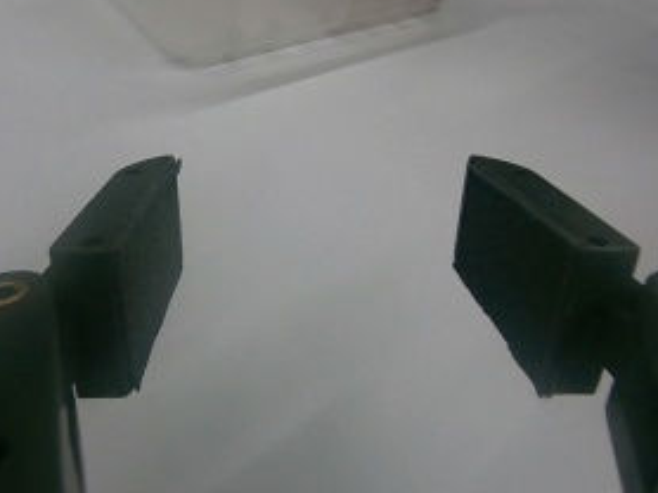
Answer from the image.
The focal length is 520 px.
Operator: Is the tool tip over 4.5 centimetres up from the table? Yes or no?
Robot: Yes
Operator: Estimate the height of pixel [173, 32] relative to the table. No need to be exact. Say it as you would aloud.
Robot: Two centimetres
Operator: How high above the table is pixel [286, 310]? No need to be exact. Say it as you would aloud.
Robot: Zero centimetres
